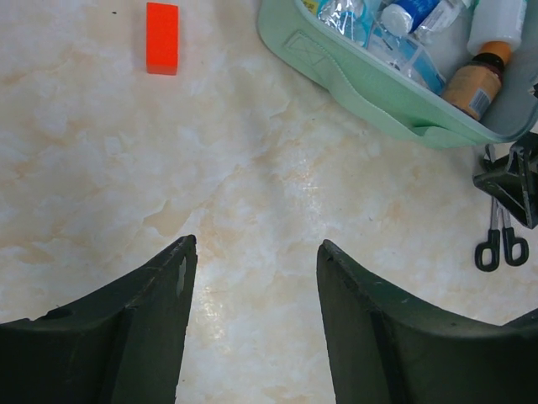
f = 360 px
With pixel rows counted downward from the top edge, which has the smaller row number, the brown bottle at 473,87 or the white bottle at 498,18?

the white bottle

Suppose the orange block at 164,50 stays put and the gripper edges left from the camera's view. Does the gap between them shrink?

yes

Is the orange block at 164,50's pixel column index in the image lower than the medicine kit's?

yes

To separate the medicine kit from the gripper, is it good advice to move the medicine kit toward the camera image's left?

no

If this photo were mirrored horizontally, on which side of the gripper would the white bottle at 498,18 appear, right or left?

left

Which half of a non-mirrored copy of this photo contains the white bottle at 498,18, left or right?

right

